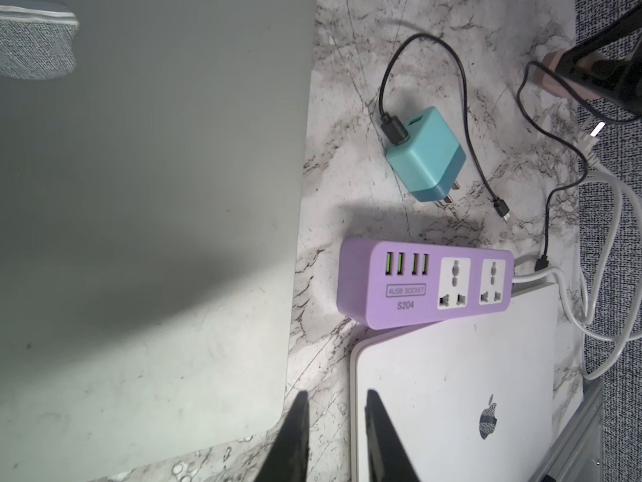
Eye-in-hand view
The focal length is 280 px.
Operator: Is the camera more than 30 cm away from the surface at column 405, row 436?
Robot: no
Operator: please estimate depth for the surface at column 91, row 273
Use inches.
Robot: around 4.1 in
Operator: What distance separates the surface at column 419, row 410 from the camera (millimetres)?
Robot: around 201 mm
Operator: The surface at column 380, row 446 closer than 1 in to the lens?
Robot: no
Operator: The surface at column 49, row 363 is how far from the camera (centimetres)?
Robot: around 10.0 cm
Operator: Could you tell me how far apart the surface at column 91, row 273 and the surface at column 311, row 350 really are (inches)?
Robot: around 4.5 in
